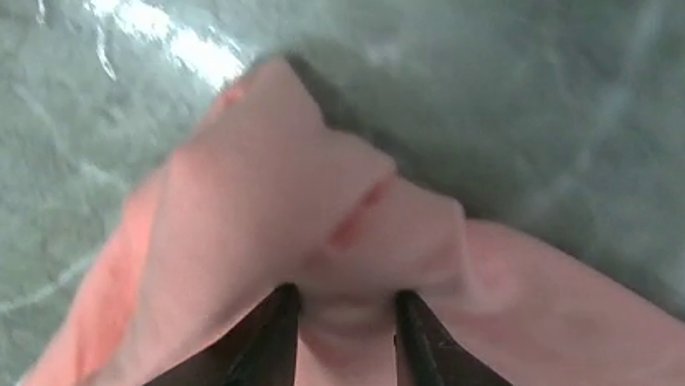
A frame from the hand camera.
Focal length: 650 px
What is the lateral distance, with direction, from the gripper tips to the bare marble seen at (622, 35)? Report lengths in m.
right: 0.053 m
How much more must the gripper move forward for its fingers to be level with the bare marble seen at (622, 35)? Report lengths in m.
0.023 m
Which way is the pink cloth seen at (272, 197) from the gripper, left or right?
left
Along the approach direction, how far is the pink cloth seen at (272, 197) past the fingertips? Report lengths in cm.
1.0 cm
